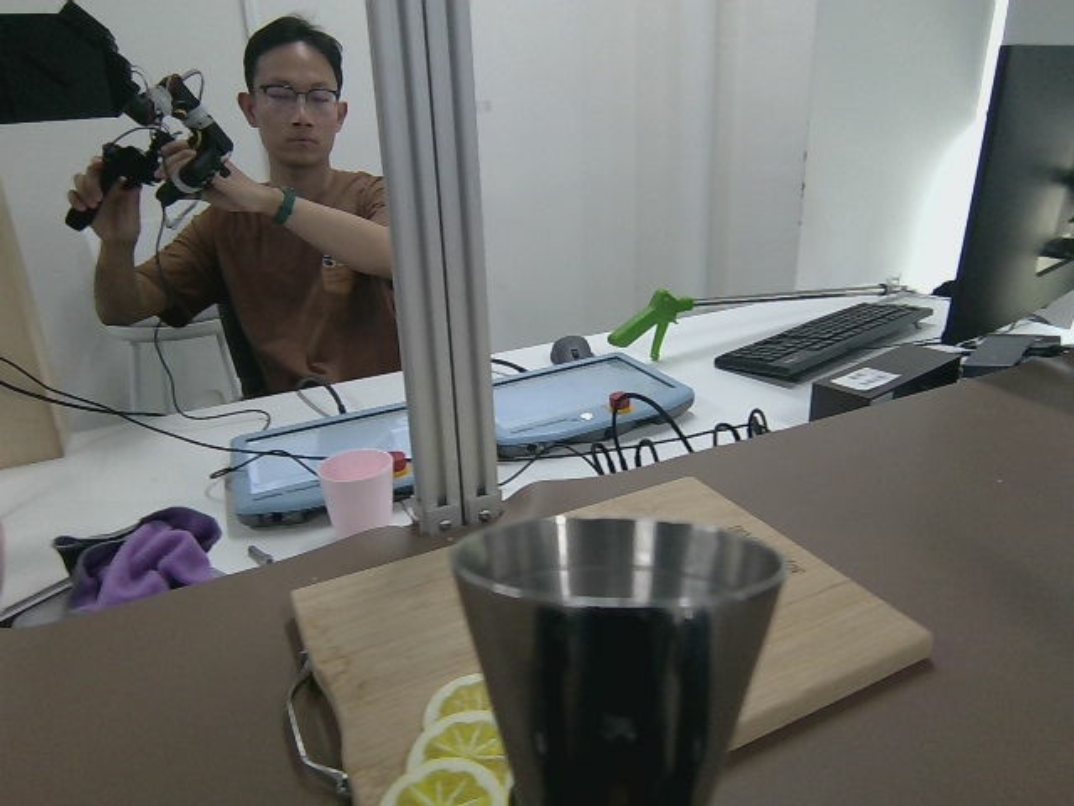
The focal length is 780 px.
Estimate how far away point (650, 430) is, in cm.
102.1
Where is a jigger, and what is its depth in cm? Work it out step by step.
Location: (616, 630)
Edge pixels: (480, 660), (754, 660)
Apparent span = 754 - 480 = 274 px
True span ~ 5.2 cm
Distance from the camera = focal length * true span / apparent span = 780 * 5.2 / 274 = 14.8 cm
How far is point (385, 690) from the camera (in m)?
0.434
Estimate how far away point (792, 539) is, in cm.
58.9
